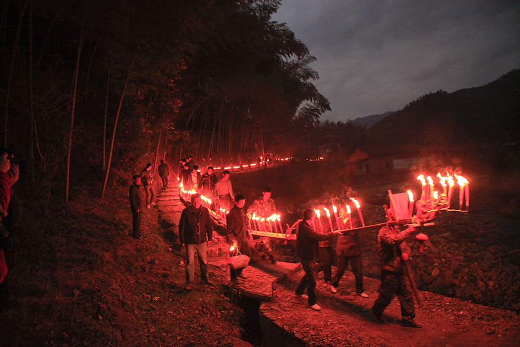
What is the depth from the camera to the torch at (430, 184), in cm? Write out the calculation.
Edge pixels: (429, 175), (431, 195)
Physical size across the line of sight ~ 30.7 cm
Size in the image = sqrt((431 - 429)**2 + (195 - 175)**2) = 20 px
Focal length ~ 270 px
Depth = focal length * physical size / size in the image = 270 * 30.7 / 20 = 414.4 cm
